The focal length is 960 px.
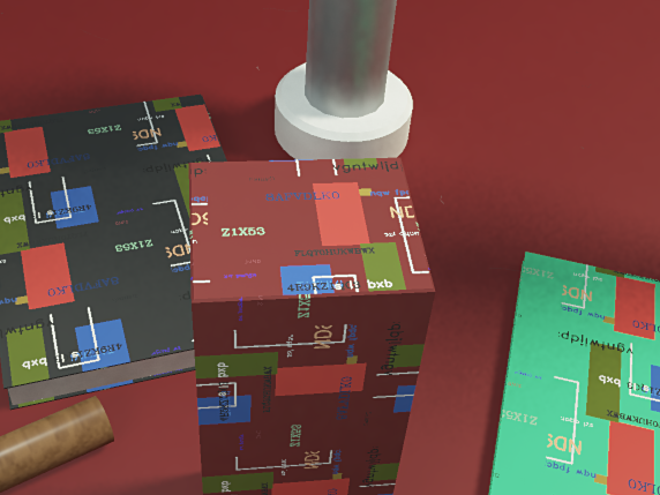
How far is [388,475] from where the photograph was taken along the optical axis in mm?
376

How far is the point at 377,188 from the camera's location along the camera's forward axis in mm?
332

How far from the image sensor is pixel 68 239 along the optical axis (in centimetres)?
55.8

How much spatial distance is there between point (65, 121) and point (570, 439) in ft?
1.24

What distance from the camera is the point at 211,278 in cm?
29.7

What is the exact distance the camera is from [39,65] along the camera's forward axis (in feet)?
2.33

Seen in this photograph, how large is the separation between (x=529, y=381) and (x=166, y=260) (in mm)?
215

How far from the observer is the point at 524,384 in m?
0.52

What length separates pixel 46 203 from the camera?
57.8 cm

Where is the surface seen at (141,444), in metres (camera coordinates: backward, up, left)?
(-0.486, -0.100, 0.096)

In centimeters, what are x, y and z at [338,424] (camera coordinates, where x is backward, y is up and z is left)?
(-34.6, -6.4, -0.3)

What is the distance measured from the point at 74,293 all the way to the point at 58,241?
4.3 cm

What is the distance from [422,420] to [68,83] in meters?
0.37

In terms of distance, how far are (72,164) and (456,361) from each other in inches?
10.61

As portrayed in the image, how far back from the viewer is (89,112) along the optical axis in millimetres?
643

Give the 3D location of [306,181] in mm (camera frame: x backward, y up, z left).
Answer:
(-332, 23, 8)

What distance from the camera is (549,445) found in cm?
48.9
